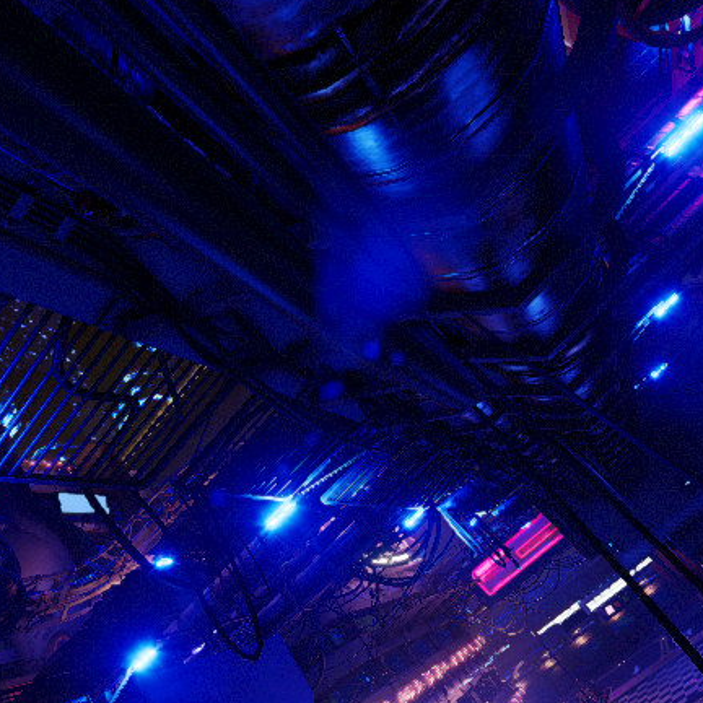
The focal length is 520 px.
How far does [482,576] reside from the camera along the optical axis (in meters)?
47.5

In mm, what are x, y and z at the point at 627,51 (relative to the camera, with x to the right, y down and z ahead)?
(8605, -9257, 18421)

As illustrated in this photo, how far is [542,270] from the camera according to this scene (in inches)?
173

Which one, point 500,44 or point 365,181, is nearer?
point 500,44

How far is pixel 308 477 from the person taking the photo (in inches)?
371

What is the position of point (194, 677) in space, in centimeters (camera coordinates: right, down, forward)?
(-517, 1074, 1556)

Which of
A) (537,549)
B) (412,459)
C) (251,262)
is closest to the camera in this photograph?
(251,262)

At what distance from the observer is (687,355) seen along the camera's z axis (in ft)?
99.3

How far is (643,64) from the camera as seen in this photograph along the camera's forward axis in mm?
19446

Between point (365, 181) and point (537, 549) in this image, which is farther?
point (537, 549)

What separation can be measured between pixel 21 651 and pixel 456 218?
5960 centimetres

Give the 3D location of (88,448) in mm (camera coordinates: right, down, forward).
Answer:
(-36827, 13732, 69390)

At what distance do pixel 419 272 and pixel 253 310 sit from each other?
2.33 metres

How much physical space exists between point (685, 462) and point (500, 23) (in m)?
29.8

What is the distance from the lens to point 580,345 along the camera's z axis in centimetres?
639

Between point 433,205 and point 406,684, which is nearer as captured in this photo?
point 433,205

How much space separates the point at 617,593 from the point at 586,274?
1281 inches

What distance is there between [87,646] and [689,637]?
46.7m

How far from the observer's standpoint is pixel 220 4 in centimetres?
219

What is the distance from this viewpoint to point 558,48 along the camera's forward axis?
10.6 ft

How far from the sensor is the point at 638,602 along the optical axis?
199 ft

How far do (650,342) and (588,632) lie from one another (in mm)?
47645

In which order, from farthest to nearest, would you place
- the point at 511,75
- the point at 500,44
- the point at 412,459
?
the point at 412,459 → the point at 511,75 → the point at 500,44
